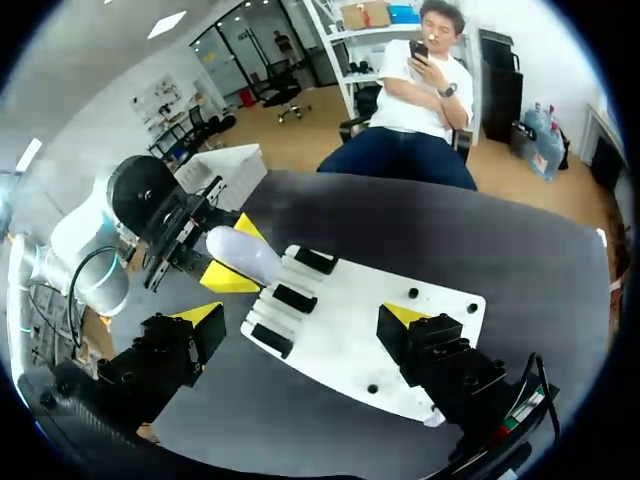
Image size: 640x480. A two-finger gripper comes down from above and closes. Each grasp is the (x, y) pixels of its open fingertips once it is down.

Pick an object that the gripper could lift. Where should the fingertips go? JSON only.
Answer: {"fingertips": [[269, 354], [285, 327]]}

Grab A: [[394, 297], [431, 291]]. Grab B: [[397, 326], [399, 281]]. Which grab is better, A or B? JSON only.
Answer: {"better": "A", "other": "misses"}

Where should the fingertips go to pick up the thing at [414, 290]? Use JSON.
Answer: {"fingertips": [[411, 282], [414, 306]]}

